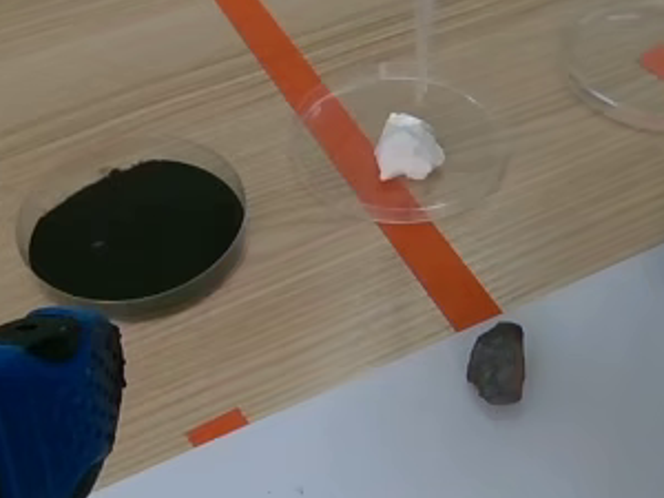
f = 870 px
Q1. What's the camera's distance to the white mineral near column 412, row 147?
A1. 356 millimetres.

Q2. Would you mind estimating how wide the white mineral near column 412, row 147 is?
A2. 28 millimetres.

